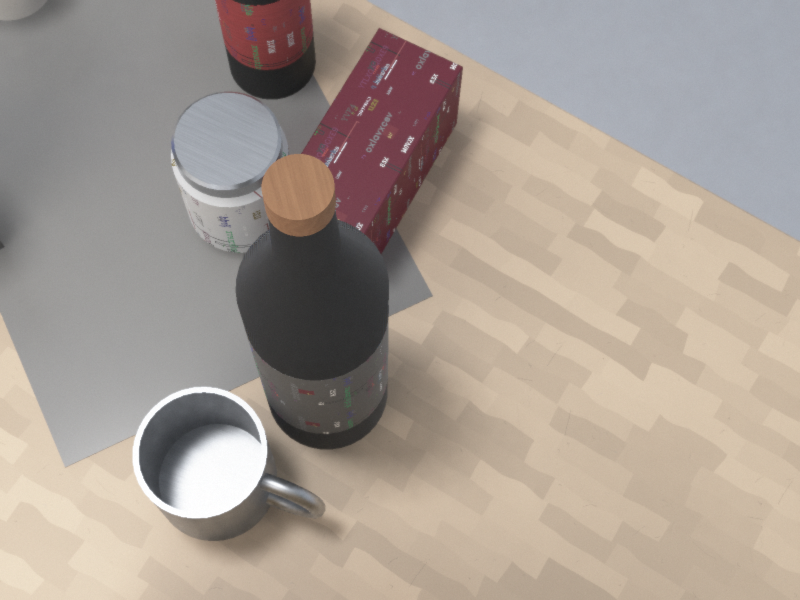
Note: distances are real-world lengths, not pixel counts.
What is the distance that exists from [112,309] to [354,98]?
0.207m

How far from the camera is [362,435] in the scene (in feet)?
2.606

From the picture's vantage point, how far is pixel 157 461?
0.777m

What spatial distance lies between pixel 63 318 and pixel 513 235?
0.975ft

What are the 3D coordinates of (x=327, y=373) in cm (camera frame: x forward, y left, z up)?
(64.8, 3.7, -3.7)

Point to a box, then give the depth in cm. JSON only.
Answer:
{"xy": [386, 132], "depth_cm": 78.8}

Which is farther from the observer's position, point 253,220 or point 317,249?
point 253,220

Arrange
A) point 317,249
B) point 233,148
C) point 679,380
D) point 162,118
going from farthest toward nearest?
point 162,118 → point 679,380 → point 233,148 → point 317,249

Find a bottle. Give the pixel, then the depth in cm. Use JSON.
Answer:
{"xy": [315, 310], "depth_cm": 59.9}

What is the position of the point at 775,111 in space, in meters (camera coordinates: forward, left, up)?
(1.614, -0.471, 0.237)

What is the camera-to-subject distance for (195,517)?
0.708m

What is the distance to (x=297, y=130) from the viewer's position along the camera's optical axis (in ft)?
2.867

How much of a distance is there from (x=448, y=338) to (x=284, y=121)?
190 mm

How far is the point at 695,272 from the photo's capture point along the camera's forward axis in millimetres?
843

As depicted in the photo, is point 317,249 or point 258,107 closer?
point 317,249

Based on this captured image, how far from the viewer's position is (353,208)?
0.770 meters

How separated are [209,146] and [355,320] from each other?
0.199 meters

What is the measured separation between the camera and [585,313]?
832 millimetres

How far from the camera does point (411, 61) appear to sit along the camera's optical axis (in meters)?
0.805
